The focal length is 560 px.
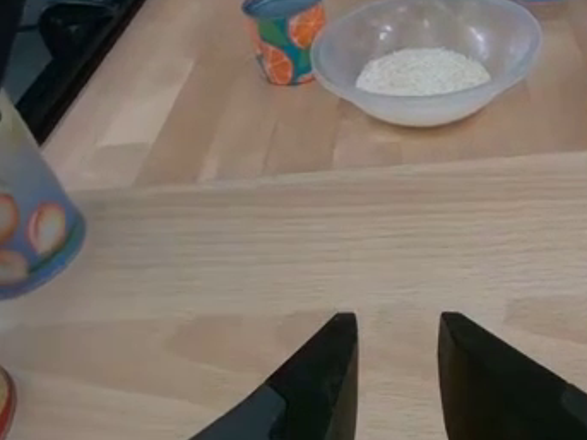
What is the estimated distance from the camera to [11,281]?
0.270 m

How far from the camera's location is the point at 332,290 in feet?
0.797

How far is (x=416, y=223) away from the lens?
0.859 ft

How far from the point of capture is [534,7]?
0.482 metres

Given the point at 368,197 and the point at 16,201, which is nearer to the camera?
the point at 16,201

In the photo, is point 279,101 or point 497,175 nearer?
point 497,175

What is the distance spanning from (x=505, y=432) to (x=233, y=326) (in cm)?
18.0

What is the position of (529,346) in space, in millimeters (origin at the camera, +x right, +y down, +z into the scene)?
(91, 48, 203)

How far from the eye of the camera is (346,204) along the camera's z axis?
0.281 m

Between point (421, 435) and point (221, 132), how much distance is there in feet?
0.975

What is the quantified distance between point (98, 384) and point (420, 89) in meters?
0.289

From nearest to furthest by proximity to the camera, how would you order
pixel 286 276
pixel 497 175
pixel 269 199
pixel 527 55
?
pixel 286 276 → pixel 497 175 → pixel 269 199 → pixel 527 55

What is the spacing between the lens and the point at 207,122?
0.446m

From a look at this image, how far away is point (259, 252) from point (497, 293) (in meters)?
0.111

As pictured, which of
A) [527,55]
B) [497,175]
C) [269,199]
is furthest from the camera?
[527,55]

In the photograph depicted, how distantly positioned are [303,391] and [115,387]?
180mm

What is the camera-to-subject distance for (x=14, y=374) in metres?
0.246

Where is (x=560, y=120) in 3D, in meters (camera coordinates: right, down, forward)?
(0.183, -0.068, 0.366)

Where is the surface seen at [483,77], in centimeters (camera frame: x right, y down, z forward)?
(13.9, -10.4, 39.6)

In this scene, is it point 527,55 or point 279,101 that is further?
point 279,101

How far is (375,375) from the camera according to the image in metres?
0.208

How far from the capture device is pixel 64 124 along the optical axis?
484 millimetres

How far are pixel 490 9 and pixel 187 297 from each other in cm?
30.6
